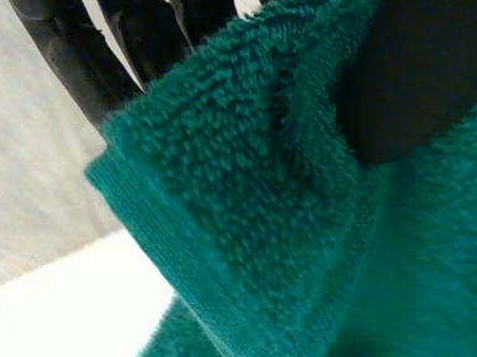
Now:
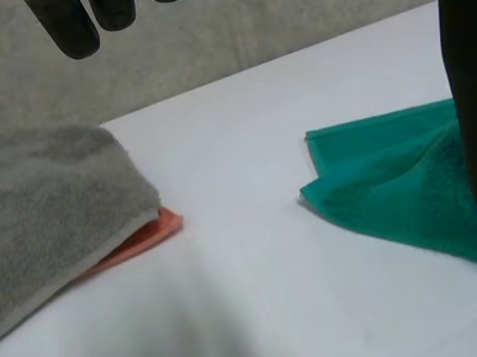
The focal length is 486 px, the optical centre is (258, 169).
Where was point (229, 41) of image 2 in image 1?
[84, 208]
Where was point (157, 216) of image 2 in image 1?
out of view
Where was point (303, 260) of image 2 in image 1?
out of view
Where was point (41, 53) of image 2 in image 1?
out of view
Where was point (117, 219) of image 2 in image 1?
out of view
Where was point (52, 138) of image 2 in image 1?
out of view
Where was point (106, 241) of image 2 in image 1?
out of view
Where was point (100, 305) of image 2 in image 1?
out of view
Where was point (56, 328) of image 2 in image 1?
out of view
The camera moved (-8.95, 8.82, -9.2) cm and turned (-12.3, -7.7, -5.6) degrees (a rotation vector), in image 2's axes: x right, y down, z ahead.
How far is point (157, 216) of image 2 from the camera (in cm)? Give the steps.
In image 1: out of view, so can't triangulate
Estimated depth ≈ 36.4 cm
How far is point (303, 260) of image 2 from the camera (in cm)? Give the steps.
In image 1: out of view, so can't triangulate
Estimated depth ≈ 31.8 cm
